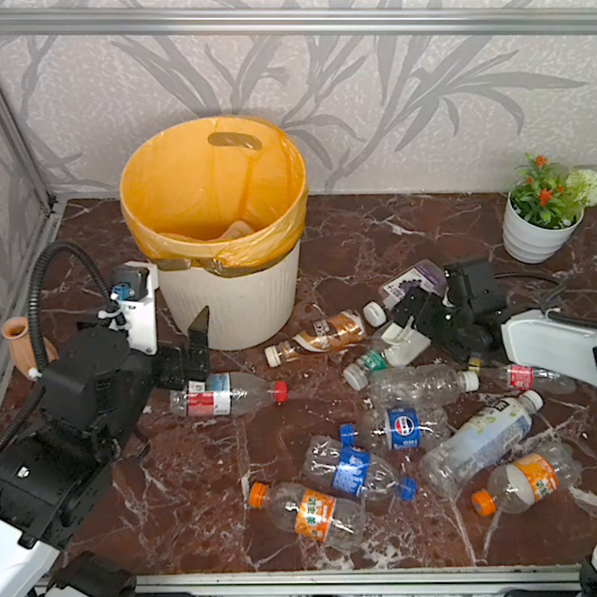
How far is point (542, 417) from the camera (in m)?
0.923
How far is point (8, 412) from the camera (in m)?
0.941
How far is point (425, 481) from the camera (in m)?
0.858
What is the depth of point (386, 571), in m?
0.801
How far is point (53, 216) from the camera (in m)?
1.233
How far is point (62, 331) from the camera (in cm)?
103.6
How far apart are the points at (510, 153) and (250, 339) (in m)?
0.643
